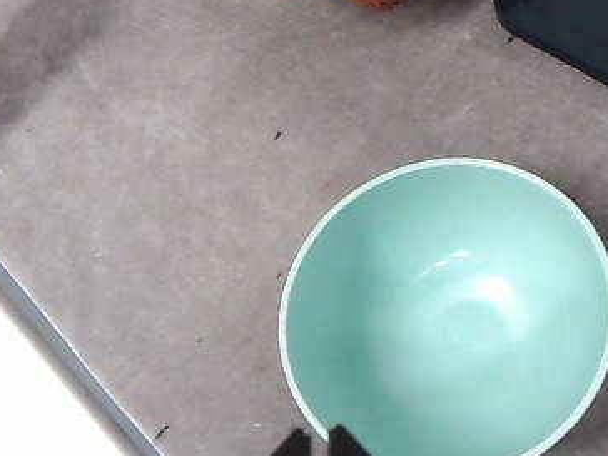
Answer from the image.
Which has the larger distance to the camera, the empty teal bowl at (448, 318) or pixel (19, 142)? Tell me briefly.
Of the two, the empty teal bowl at (448, 318) and pixel (19, 142), the farther is pixel (19, 142).
Given pixel (557, 176) and pixel (104, 293), return the one farther from the camera. Tell me briefly.
In this photo, of pixel (557, 176) and pixel (104, 293), the more distant one is pixel (104, 293).
Depth to pixel (226, 369), please. Use m. Tell me briefly.
The camera is separated from pixel (226, 369) by 0.346 meters.
With pixel (207, 286) as zero, what's the depth of pixel (24, 221)? Use m. Tell me briefly.
From the viewpoint, pixel (24, 221) is farther than pixel (207, 286) by approximately 0.063 meters.
Estimate depth: pixel (246, 371). Use m. Tell me briefly.
Pixel (246, 371) appears at a camera distance of 0.343 meters.
Say how far pixel (24, 221) is from the empty teal bowl at (448, 318). Use m. Tell me briefly.
The 3D distance between pixel (24, 221) and the empty teal bowl at (448, 318) comes to 0.251 meters.
Not the pixel distance, the real one: how far is pixel (557, 176) from pixel (226, 369)? Use m. Tell me briefly.
A straight line from pixel (557, 176) to pixel (226, 369) would be 0.171 meters long.
